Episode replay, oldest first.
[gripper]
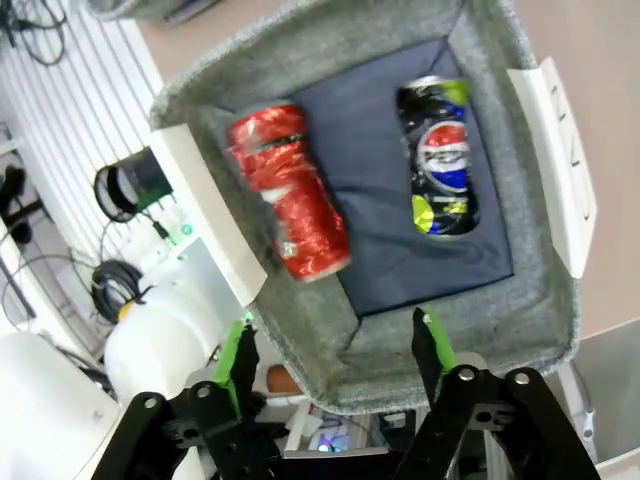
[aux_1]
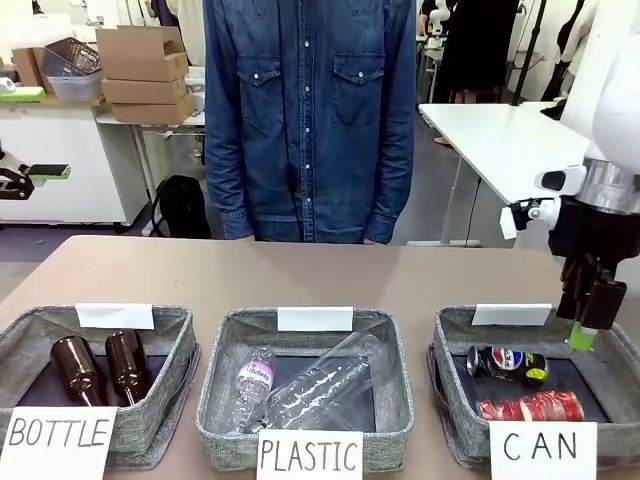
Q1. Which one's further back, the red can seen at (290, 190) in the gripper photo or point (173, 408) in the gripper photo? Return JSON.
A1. {"estimate": "red can seen at (290, 190) in the gripper photo"}

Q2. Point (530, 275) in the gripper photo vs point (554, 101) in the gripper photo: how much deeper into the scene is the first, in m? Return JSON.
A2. {"estimate_m": 0.118}

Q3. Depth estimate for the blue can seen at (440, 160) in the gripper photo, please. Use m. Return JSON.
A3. {"estimate_m": 0.226}

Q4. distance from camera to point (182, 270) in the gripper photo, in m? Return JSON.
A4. {"estimate_m": 0.419}

